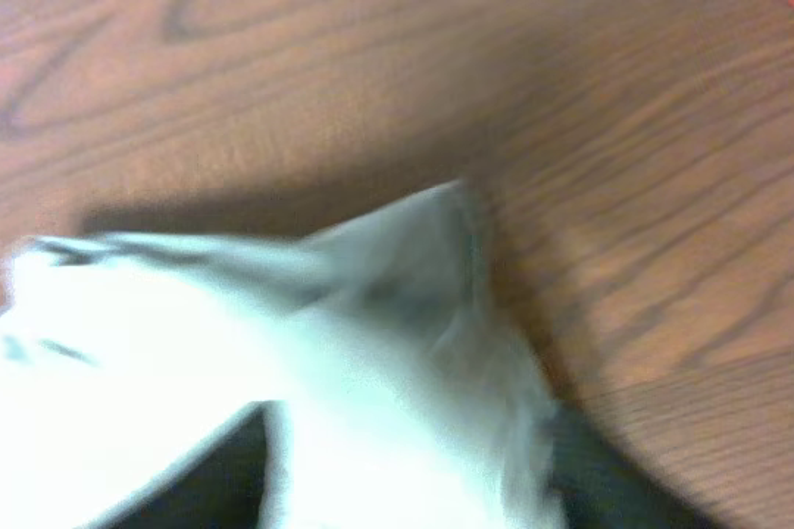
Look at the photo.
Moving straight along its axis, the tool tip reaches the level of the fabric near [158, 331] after 14.1 centimeters.
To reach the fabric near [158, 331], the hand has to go left.
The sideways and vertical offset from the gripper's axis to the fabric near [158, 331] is 13.3 centimeters left and 6.6 centimeters down.
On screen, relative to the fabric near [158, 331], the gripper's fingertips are lower.
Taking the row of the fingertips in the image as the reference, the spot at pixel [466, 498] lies below it.
